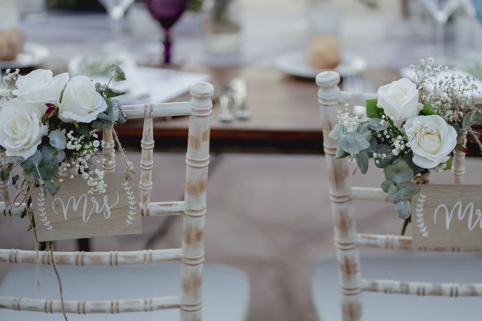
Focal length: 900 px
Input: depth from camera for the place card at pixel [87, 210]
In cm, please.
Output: 124.5 centimetres
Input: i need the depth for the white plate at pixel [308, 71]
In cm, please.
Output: 178.9 centimetres
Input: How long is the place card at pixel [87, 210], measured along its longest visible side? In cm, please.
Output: 14.5 centimetres
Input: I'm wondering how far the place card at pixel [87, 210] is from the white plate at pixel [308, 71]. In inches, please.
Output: 26.6 inches
